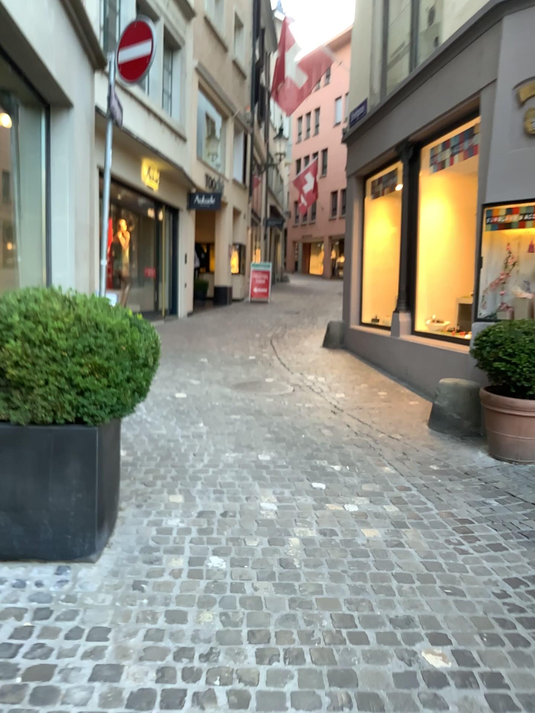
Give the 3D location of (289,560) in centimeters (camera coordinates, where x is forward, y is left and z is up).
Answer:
(265, -10, -94)

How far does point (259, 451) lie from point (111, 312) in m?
1.84

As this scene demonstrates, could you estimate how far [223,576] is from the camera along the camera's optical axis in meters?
2.48

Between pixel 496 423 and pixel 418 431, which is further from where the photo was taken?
pixel 418 431

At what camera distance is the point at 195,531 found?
113 inches

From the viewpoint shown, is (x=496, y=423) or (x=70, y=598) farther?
(x=496, y=423)

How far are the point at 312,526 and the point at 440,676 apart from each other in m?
1.13

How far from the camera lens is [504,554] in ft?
9.30

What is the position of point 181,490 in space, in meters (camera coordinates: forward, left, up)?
(3.39, 0.48, -0.80)

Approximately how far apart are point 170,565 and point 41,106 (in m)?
3.69

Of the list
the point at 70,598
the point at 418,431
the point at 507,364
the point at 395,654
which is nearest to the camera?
the point at 395,654

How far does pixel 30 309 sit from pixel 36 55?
7.22 ft

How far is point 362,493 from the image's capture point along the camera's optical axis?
3514mm

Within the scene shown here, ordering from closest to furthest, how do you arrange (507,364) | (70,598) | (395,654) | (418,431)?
(395,654), (70,598), (507,364), (418,431)

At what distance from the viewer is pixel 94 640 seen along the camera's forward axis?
203 centimetres

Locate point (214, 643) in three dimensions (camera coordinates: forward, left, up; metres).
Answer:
(2.04, 0.18, -1.01)

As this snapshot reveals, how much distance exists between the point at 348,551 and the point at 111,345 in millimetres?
1425

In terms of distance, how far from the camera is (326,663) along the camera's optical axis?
1.97m

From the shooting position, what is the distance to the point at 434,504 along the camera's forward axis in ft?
11.2

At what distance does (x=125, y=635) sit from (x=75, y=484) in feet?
2.30

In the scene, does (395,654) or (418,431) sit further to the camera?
(418,431)

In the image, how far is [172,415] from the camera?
488 cm

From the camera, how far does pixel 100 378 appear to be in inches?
96.4
